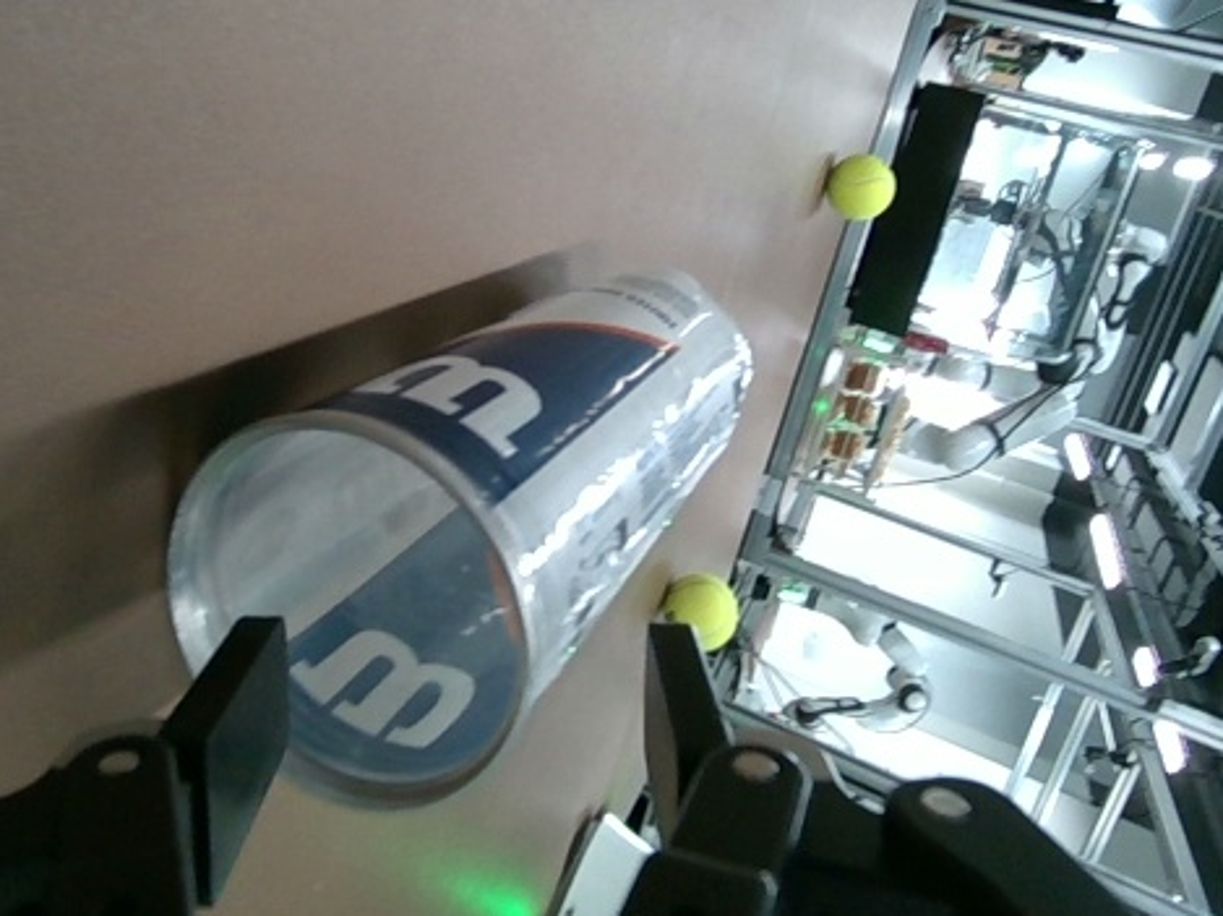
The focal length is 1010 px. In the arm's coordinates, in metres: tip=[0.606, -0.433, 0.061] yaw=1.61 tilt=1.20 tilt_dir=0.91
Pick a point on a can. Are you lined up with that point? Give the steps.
Can: pixel (436, 523)
Where the gripper would land, going straight down: (144, 553)
Error right in the picture ≈ 0.037 m
Error up in the picture ≈ -0.012 m (measured parallel to the ground, though from here the point appears above the landing spot)
Picture right, in the arm's axes = (cos(yaw), sin(yaw)) = (cos(1.61), sin(1.61)) = (-0.039, 0.999)
Picture up, in the arm's axes = (-sin(yaw), cos(yaw)) = (-0.999, -0.039)
Move = error right × picture right + error up × picture up = 0.037 × (-0.039, 0.999) + (-0.012) × (-0.999, -0.039) = (0.011, 0.037) m
Target = tip + move = (0.606, -0.433) + (0.011, 0.037) = (0.617, -0.396) m
Distance to move = √(0.011² + 0.037²) = 0.039 m
Lined up (within 0.02 m)? 0.039 ≥ 0.02, so no
